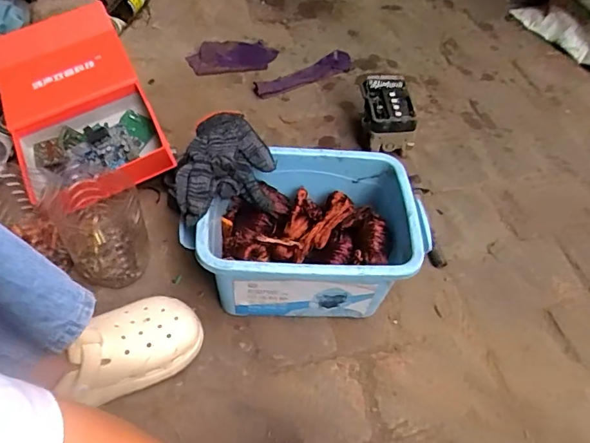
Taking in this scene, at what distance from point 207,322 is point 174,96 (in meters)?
0.487

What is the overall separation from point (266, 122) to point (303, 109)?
82mm

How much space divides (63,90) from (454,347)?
72.4cm

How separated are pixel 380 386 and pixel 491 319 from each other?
0.643 feet

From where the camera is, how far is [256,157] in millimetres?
616

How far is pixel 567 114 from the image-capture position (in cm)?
91.9

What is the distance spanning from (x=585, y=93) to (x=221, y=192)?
2.610ft

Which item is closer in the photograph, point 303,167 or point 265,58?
point 303,167

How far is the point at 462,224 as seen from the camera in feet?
2.512

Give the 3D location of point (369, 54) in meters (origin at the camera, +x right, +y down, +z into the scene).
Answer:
(0.158, -0.355, 1.008)

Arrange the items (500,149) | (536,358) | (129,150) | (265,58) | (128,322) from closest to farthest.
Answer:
(128,322) → (536,358) → (129,150) → (500,149) → (265,58)

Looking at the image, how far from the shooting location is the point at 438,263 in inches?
28.19

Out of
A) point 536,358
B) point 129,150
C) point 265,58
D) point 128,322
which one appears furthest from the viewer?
point 265,58

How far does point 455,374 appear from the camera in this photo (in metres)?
0.624

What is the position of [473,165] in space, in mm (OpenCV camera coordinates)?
(317, -100, 841)

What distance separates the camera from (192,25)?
1090 millimetres

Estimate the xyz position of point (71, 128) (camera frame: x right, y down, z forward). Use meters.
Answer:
(-0.355, -0.148, 0.755)

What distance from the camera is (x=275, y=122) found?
88.3 centimetres

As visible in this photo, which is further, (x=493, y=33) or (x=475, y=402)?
(x=493, y=33)

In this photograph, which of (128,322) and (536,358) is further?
(536,358)

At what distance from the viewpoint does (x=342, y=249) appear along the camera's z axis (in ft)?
2.000

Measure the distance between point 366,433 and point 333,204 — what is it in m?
0.291

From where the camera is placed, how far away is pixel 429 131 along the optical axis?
2.906 ft
